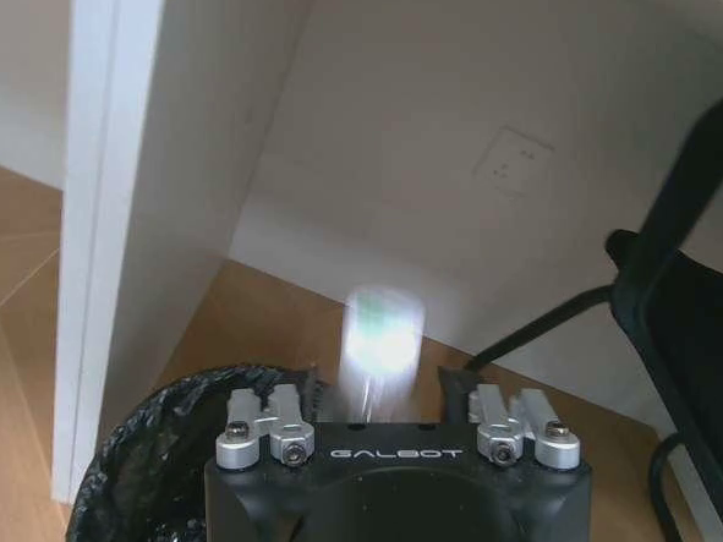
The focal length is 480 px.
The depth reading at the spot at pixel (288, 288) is 87.4 centimeters.
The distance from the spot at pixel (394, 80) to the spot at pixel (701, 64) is 39.3 centimeters.
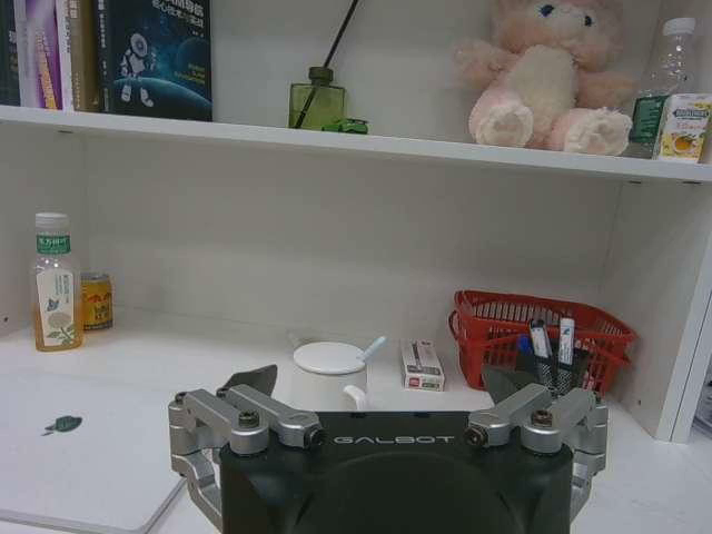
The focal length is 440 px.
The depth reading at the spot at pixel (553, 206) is 74.5 centimeters.
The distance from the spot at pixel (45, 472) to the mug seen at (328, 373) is 27.1 centimeters.
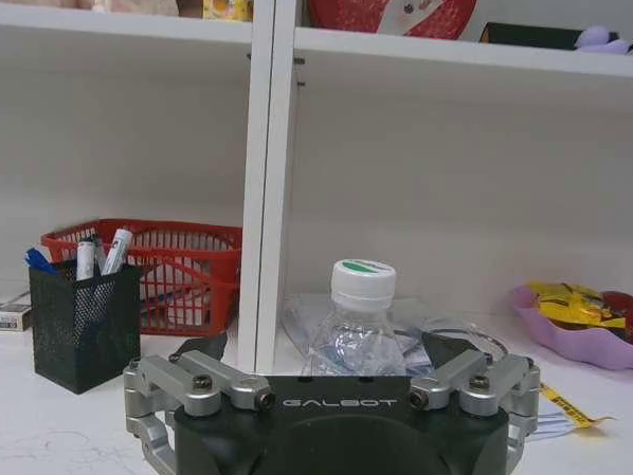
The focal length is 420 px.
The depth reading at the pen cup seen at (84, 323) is 37.1 centimeters.
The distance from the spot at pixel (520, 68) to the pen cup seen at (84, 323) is 46.9 centimeters.
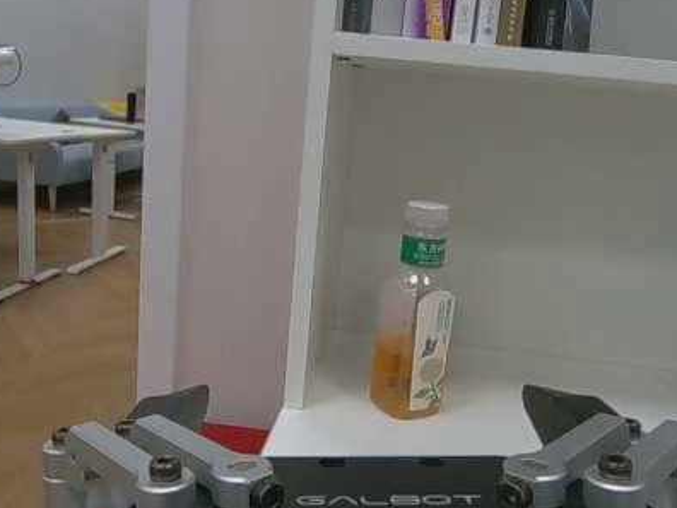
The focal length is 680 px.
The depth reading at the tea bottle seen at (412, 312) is 61.5 centimeters.
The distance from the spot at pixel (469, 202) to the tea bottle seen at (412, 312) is 24.9 centimeters.
